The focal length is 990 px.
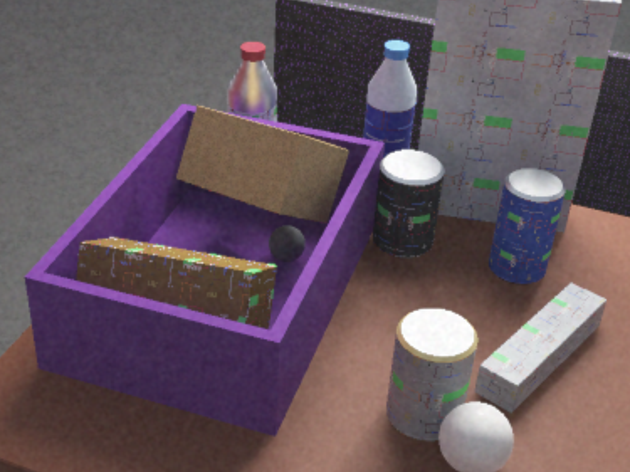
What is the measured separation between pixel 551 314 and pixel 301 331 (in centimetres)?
28.2

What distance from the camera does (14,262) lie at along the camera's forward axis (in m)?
2.39

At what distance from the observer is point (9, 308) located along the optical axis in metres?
2.25

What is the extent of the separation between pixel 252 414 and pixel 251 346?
0.09 metres

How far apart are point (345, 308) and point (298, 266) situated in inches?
3.47

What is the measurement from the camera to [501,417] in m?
0.91

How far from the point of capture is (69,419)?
950mm

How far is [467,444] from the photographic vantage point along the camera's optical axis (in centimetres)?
88.7

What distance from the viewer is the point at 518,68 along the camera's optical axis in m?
1.15

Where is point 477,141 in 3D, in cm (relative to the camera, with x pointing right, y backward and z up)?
(19.4, -120.7, 11.3)

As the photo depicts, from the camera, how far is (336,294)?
43.20 inches

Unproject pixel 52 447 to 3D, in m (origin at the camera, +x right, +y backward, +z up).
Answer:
(-0.248, -0.919, -0.200)

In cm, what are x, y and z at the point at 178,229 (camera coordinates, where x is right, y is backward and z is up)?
(-16.8, -121.5, 0.8)

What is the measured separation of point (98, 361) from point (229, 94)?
1.387 ft

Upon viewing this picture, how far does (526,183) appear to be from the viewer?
111.6 cm

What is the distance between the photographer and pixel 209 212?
49.15 inches
